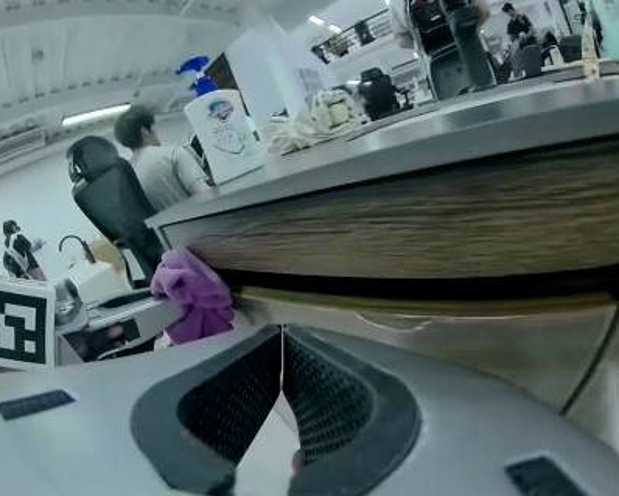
Depth of the surface at (181, 125) from the viewer? I need it in mm.

roughly 3937 mm

Depth of the surface at (126, 94) from the viewer? I need it in mm.

roughly 2503 mm

Depth of the surface at (352, 243) from the viewer? I need it in mm.

roughly 121 mm

Depth of the surface at (90, 314) from the viewer? I need it in mm.

roughly 156 mm

Depth of the surface at (248, 38) from the viewer? I need it in mm.

roughly 2444 mm

Depth of the surface at (454, 244) from the viewer? I need it in mm.

roughly 95 mm

How far back from the lens is the surface at (377, 244)? I need it in mm.

roughly 114 mm

Measure the surface at (90, 314) to the surface at (126, 94), straight line. I need it in mm.

roughly 4270 mm

